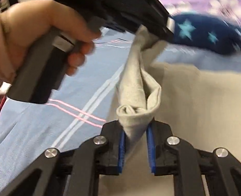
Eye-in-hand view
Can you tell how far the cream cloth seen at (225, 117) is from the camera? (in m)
0.210
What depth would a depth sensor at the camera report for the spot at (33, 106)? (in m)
0.337
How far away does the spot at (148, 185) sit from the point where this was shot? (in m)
0.166
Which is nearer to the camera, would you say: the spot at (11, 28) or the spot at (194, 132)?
spot at (11, 28)
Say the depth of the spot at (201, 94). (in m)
0.259
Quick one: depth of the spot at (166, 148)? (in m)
0.081
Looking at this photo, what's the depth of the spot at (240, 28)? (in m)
0.371
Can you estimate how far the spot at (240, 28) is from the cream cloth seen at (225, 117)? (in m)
0.373
